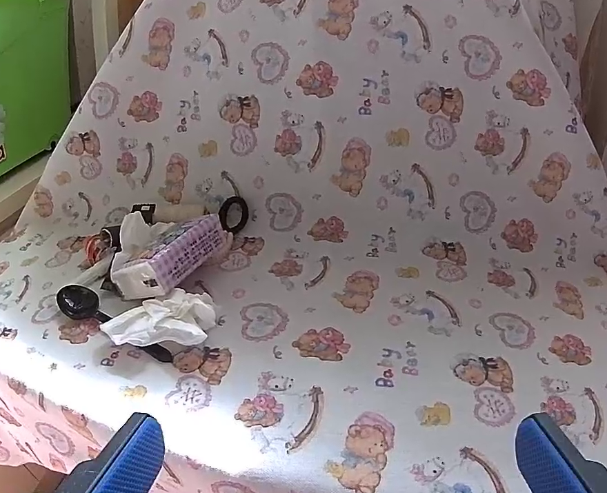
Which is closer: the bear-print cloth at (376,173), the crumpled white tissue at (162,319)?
crumpled white tissue

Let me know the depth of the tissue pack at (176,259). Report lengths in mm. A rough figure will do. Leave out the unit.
271

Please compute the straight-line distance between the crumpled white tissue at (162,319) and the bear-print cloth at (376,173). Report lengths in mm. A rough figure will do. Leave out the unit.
207

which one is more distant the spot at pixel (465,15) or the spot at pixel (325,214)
spot at pixel (325,214)

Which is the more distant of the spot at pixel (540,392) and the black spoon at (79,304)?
black spoon at (79,304)

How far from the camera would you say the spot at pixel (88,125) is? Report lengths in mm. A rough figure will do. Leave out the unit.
365

